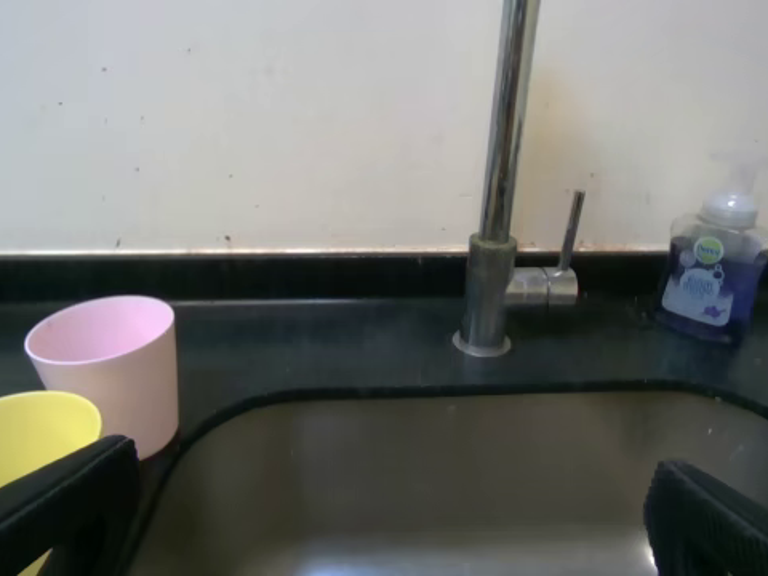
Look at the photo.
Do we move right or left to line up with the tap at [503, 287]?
right
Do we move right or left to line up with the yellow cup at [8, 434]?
left
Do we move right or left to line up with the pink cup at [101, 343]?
left
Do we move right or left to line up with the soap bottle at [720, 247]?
right
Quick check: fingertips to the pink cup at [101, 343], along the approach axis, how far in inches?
6.5
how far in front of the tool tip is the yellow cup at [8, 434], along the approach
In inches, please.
3.3
